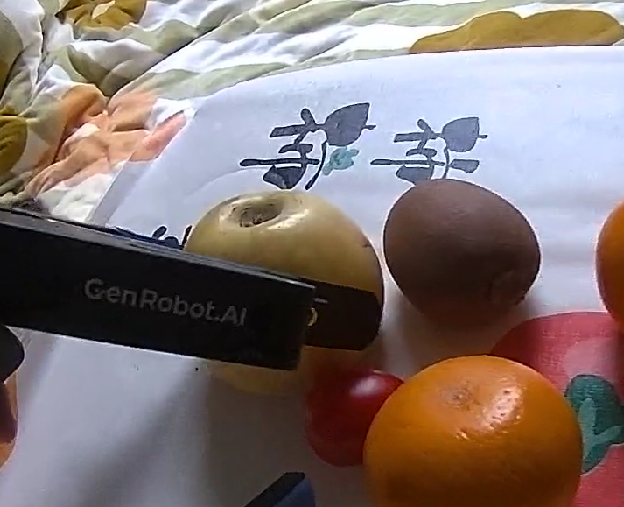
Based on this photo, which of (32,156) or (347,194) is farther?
(32,156)

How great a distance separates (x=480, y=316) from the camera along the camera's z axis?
0.213 meters

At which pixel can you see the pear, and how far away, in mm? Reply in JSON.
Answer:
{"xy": [284, 239], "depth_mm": 205}

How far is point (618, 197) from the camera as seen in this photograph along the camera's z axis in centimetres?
24.0

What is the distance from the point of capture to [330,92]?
1.223 feet

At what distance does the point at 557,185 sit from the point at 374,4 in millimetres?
731

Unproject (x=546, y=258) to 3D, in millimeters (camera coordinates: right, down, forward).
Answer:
(87, 1, 232)

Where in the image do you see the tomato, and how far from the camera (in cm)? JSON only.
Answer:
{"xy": [347, 411], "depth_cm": 19.0}

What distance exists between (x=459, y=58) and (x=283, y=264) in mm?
211

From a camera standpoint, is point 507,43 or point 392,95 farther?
point 507,43

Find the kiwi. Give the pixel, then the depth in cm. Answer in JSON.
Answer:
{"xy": [461, 261], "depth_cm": 21.0}

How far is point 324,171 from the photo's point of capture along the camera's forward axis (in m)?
0.319

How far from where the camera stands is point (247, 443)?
22.3 centimetres

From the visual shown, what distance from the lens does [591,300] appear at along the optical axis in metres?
0.211

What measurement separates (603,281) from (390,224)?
0.260 feet

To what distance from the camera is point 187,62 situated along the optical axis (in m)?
0.991

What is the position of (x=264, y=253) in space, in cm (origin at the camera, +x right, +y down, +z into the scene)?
(-1.5, 0.0, 20.4)

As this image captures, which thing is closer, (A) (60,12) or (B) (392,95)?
(B) (392,95)

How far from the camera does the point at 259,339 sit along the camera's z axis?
0.452 feet

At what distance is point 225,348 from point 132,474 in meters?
0.127
